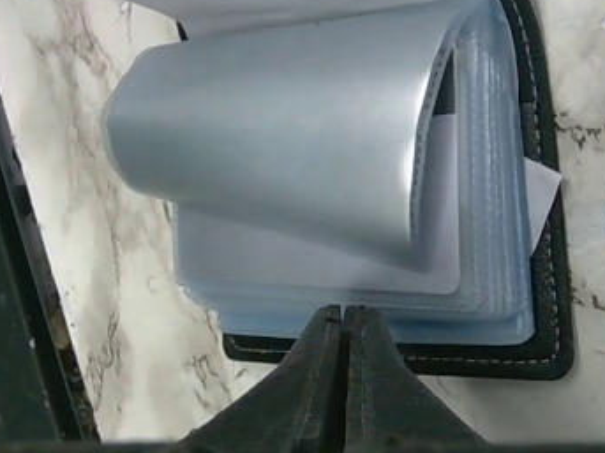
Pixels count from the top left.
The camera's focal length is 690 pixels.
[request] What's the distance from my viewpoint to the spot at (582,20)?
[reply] Approximately 0.132 m.
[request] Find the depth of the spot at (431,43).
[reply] Approximately 0.132 m.
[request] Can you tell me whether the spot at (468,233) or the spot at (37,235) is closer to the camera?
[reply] The spot at (468,233) is nearer the lens.
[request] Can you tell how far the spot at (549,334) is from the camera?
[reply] It's roughly 0.138 m from the lens.
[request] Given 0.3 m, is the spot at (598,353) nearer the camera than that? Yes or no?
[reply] yes
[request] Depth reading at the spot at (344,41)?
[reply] Close to 0.145 m.
